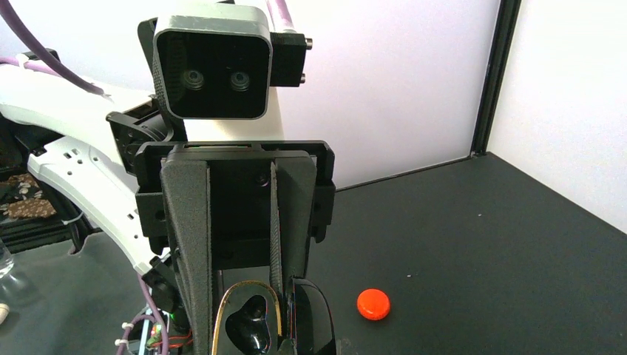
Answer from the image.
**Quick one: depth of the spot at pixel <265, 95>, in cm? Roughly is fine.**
Roughly 13 cm.

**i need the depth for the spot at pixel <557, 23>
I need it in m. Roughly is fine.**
Looks like 0.62 m.

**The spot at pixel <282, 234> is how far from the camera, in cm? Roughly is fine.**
It's roughly 13 cm from the lens.

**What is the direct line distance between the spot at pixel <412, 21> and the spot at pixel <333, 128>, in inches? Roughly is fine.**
Roughly 11 in.

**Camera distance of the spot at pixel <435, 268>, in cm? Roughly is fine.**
Its depth is about 55 cm.

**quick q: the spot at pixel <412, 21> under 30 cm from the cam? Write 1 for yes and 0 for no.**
0

